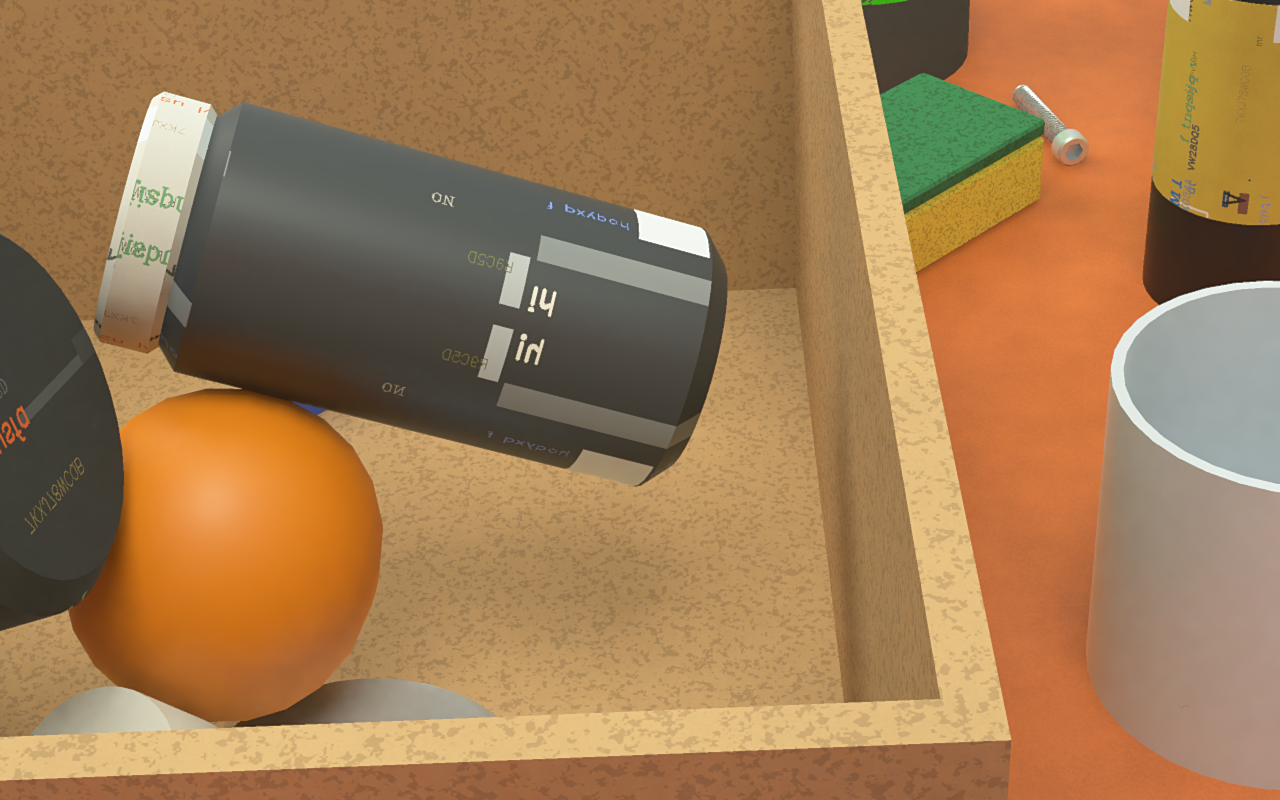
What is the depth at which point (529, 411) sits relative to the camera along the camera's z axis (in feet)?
1.637

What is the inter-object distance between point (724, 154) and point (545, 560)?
6.33 inches

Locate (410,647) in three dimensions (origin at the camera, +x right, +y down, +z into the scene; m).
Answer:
(-0.063, 0.068, 0.591)

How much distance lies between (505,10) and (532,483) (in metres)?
0.149

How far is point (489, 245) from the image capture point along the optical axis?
491mm

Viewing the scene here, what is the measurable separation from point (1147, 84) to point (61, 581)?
0.540m

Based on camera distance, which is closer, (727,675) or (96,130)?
(727,675)

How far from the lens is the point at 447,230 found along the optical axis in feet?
1.605

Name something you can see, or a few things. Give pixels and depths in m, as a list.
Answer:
- bolt [1055, 131]: 0.799 m

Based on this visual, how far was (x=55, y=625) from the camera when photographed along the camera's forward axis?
1.992ft

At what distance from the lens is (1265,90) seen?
65.2cm

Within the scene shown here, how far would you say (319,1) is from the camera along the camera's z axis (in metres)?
0.671

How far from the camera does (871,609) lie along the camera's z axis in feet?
1.489

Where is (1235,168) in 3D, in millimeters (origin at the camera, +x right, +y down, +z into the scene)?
(185, -72, 669)

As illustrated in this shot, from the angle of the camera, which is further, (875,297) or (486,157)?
(486,157)

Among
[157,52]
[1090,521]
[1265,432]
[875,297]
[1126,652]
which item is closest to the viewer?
[875,297]

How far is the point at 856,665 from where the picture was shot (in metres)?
0.509

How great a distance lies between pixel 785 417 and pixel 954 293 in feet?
0.310
